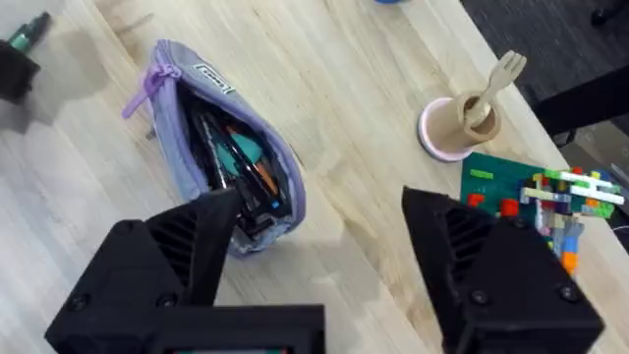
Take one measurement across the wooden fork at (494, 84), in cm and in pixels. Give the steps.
Real size ≈ 8.5 cm
Endpoints: (466, 122), (519, 54)
Apparent size = √((519 − 466)² + (122 − 54)²) = 86 px
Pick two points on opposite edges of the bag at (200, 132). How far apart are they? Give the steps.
Real size ≈ 18.4 cm
Endpoints: (147, 72), (288, 231)
Apparent size = √((288 − 147)² + (231 − 72)²) = 213 px
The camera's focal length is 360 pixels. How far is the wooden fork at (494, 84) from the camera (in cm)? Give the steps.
Depth = focal length × real size ÷ apparent size = 360 × 8.5 ÷ 86 = 35.6 cm
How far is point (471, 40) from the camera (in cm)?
48.9
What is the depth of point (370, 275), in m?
0.404
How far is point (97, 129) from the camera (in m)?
0.361
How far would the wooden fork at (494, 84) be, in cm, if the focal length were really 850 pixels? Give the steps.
Depth = focal length × real size ÷ apparent size = 850 × 8.5 ÷ 86 = 84.0 cm
